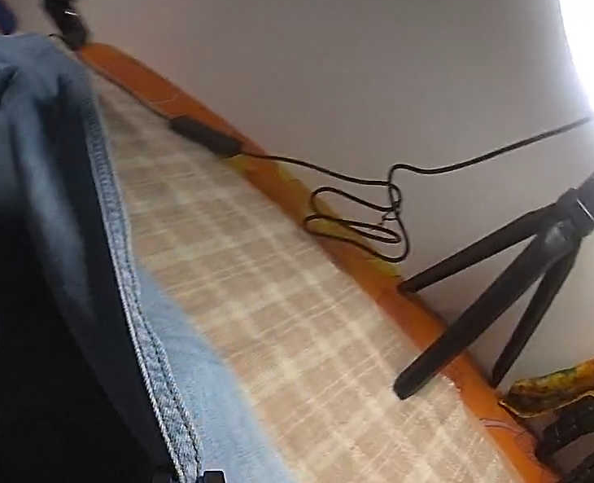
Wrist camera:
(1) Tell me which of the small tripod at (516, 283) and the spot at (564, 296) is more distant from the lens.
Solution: spot at (564, 296)
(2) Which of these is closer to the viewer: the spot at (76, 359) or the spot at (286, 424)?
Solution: spot at (76, 359)
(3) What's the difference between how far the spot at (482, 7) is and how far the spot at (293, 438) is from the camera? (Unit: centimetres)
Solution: 11.9
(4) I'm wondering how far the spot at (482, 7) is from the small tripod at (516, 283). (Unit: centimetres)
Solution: 21.4
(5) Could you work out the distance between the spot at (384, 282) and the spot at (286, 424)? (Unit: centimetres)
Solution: 19.8
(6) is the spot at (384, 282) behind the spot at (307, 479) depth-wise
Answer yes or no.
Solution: Yes
